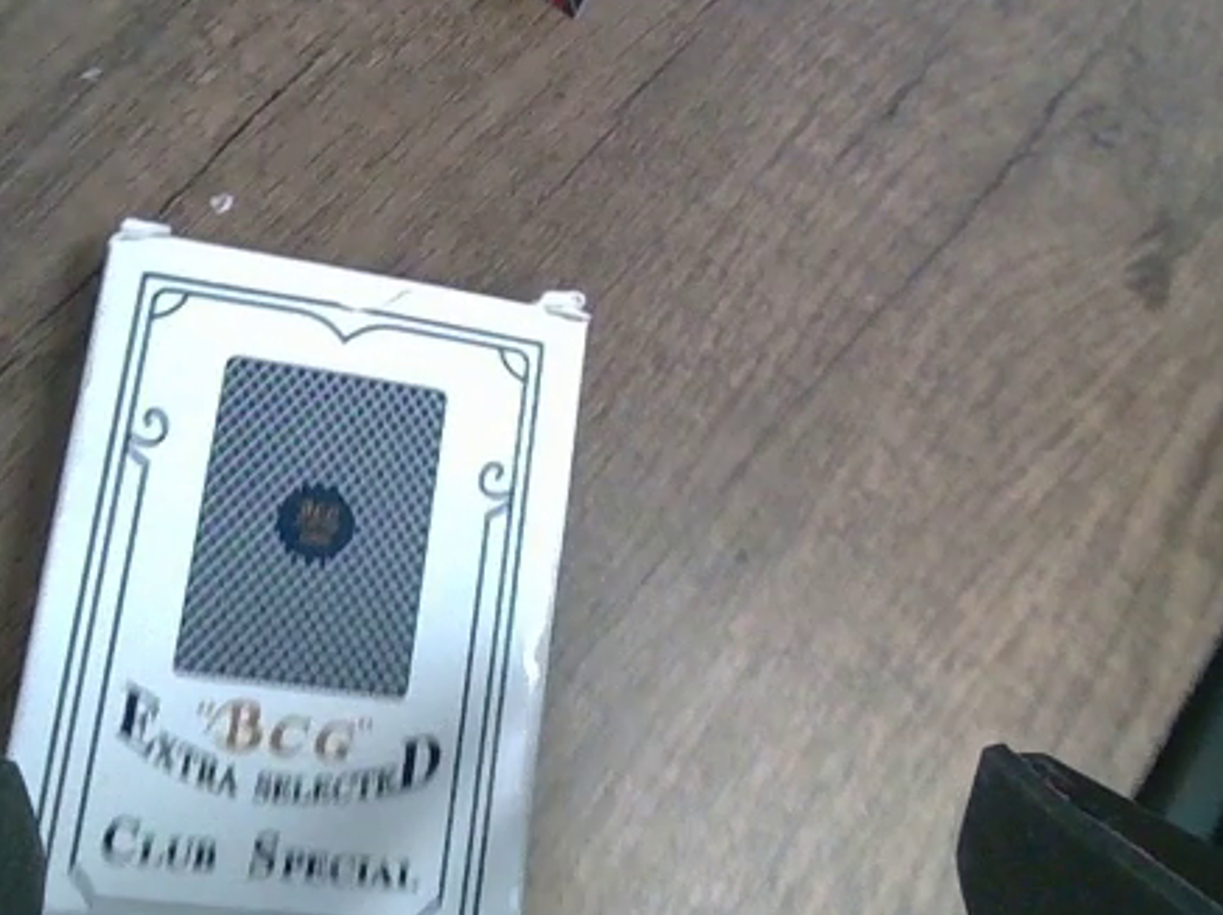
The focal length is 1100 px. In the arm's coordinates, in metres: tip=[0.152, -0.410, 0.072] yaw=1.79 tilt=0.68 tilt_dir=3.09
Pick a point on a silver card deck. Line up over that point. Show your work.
Silver card deck: at (303, 614)
Spot straight below the gripper: (426, 776)
Error right in the picture ≈ -0.016 m
Error up in the picture ≈ 0.020 m
Picture right, in the arm's axes = (cos(yaw), sin(yaw)) = (cos(1.79), sin(1.79)) = (-0.217, 0.976)
Picture up, in the arm's axes = (-sin(yaw), cos(yaw)) = (-0.976, -0.217)
Move = error right × picture right + error up × picture up = -0.016 × (-0.217, 0.976) + 0.020 × (-0.976, -0.217) = (-0.016, -0.020) m
Target = tip + move = (0.152, -0.410) + (-0.016, -0.020) = (0.136, -0.430) m
Distance to move = √((-0.016)² + (-0.020)²) = 0.026 m
Already lined up (within 0.02 m)? 0.026 ≥ 0.02, so no
